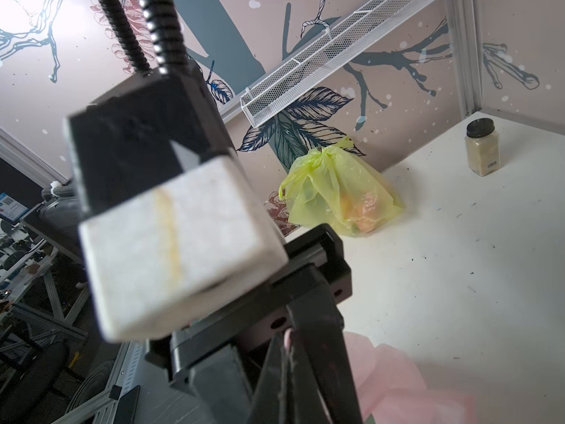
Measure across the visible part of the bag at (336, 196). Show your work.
True size ~ 21.6 cm
Endpoints: (309, 151), (359, 233)
Size in pixels = sqrt((359 - 309)**2 + (233 - 151)**2) = 96 px
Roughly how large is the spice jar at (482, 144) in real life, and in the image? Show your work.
True size ~ 10.9 cm
Endpoints: (479, 118), (486, 174)
Size in pixels = sqrt((486 - 479)**2 + (174 - 118)**2) = 56 px
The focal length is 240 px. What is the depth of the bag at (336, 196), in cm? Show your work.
Depth = focal length * true size / size in pixels = 240 * 21.6 / 96 = 54.0 cm
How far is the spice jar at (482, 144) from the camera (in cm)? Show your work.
Depth = focal length * true size / size in pixels = 240 * 10.9 / 56 = 46.7 cm
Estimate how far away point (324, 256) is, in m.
0.13
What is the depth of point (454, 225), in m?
0.48
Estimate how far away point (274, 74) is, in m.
0.56
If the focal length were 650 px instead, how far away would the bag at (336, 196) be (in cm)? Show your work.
Depth = focal length * true size / size in pixels = 650 * 21.6 / 96 = 146.3 cm
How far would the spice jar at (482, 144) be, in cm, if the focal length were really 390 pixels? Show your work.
Depth = focal length * true size / size in pixels = 390 * 10.9 / 56 = 75.9 cm
